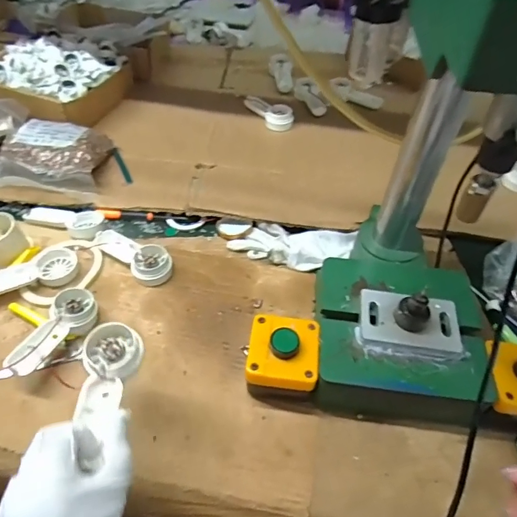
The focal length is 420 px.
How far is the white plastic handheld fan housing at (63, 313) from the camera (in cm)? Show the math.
Edge pixels: (89, 290), (20, 374)
Physical span ≈ 11.7 cm
Span in the image = √((89 - 20)² + (374 - 290)²) = 109 px
Depth = focal length × physical span / span in the image = 420 × 11.7 / 109 = 45.1 cm
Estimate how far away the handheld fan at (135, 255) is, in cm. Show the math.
Edge pixels: (104, 230), (167, 281)
Physical span ≈ 10.2 cm
Span in the image = √((167 - 104)² + (281 - 230)²) = 81 px
Depth = focal length × physical span / span in the image = 420 × 10.2 / 81 = 52.9 cm
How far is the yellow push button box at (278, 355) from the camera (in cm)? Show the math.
Edge pixels: (282, 316), (282, 394)
Physical span ≈ 7.9 cm
Span in the image = 394 - 316 = 78 px
Depth = focal length × physical span / span in the image = 420 × 7.9 / 78 = 42.5 cm
